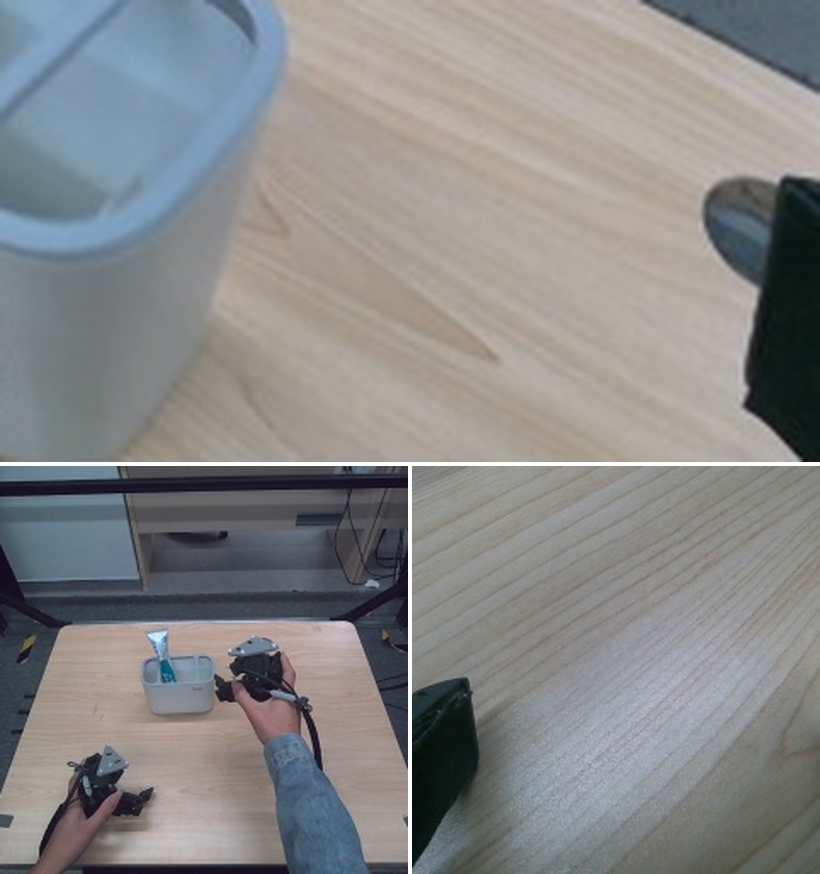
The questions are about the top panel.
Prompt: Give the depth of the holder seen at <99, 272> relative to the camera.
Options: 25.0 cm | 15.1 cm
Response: 15.1 cm

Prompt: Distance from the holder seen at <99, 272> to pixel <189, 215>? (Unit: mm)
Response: 20 mm

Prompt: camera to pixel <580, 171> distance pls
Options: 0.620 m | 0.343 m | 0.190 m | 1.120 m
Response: 0.343 m

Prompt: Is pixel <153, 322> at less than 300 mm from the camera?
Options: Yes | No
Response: Yes

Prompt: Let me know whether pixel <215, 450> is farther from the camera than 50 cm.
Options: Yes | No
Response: No

